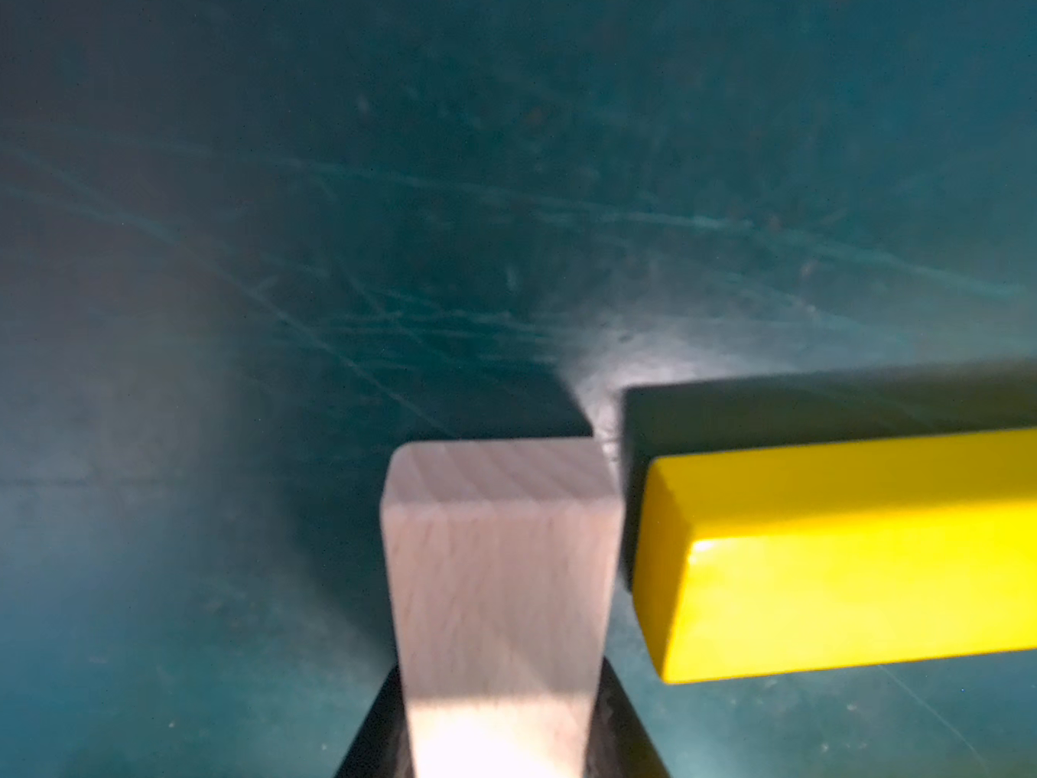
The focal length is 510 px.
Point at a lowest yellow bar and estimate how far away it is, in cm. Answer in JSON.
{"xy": [849, 554], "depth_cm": 6.8}
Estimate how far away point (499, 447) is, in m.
0.067
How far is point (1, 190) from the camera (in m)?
0.053
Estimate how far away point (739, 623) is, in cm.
7.2
